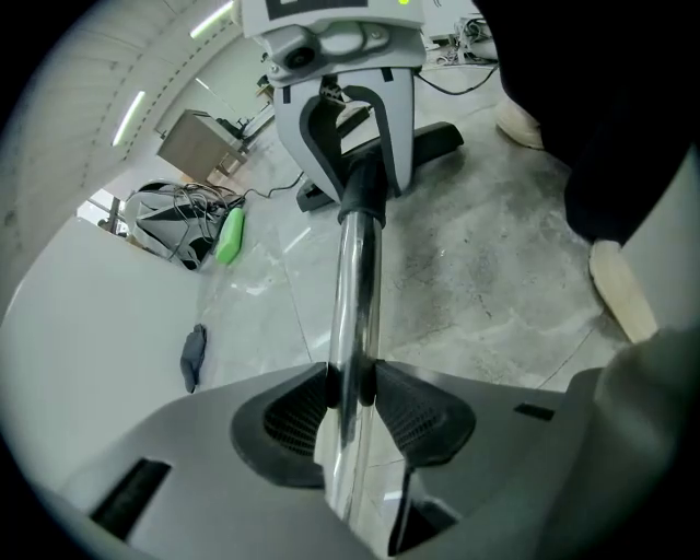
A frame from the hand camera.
Is it the case that the bare metal wand seen at <359, 295> is closer to the camera than point <305, 334>? (Y/N)
Y
Looking at this photo, what's the depth of point <242, 266>? Reply in plain English.
35.2 cm or so.
distance point <492, 275> and the bare metal wand seen at <359, 295>
Reply in plain English.
roughly 11.0 cm
